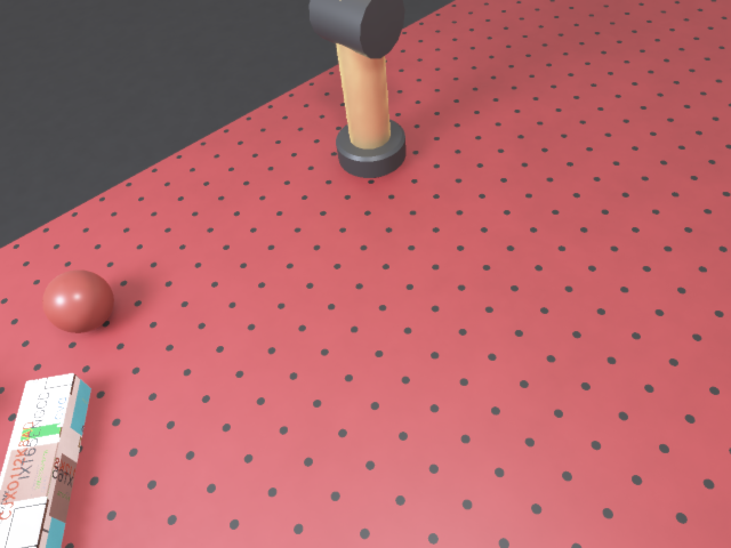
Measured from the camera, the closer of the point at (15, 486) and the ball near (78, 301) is the point at (15, 486).
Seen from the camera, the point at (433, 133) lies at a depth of 736 mm.
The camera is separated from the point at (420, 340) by 541 mm.
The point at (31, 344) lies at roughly 585 mm from the camera.
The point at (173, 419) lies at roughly 515 mm from the camera.
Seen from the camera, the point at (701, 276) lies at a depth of 556 mm.
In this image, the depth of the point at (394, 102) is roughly 787 mm.
